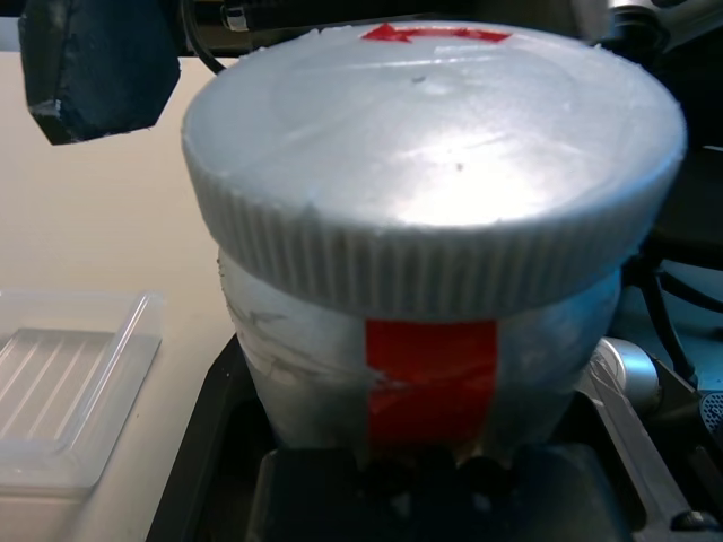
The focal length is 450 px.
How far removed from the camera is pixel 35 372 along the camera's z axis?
0.23 meters

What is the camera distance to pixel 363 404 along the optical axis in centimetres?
6.1

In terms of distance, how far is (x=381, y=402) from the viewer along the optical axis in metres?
0.06

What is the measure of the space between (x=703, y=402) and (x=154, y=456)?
34.2 centimetres

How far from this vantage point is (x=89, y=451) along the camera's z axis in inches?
8.08

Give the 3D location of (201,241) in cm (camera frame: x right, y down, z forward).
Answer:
(-12.0, -2.4, 33.4)

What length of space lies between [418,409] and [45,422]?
0.749 feet

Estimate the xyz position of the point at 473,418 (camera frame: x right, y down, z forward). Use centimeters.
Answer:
(1.5, 2.0, 6.2)

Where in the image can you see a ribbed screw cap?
[435, 186]

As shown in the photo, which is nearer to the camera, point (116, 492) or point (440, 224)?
point (440, 224)

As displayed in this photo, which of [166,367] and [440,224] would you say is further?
[166,367]

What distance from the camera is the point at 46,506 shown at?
188 mm

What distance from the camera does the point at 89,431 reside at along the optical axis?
0.694 ft

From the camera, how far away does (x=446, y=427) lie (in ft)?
0.20

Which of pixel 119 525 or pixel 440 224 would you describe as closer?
pixel 440 224

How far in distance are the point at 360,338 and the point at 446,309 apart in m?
0.01

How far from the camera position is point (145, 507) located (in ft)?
0.63
